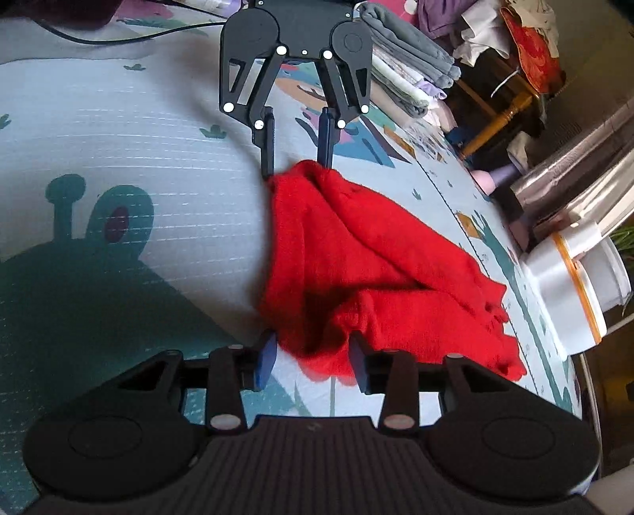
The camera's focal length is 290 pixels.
Question: What depth does the camera see pixel (480, 326) at (centimetres)? Just the number.
Answer: 28.0

Question: I'd like the distance from the camera to pixel (328, 344). [centimetres] Just the number.
Answer: 15.9

Question: How far away from the viewer does pixel (377, 327) sit (centimetres)? Just the number.
Answer: 17.9

Question: Is pixel (500, 117) more remote from the camera than pixel (289, 91)? Reply YES or NO.
Answer: YES

Question: Report the depth value at pixel (344, 256). [centimetres] Just the number.
Answer: 22.7

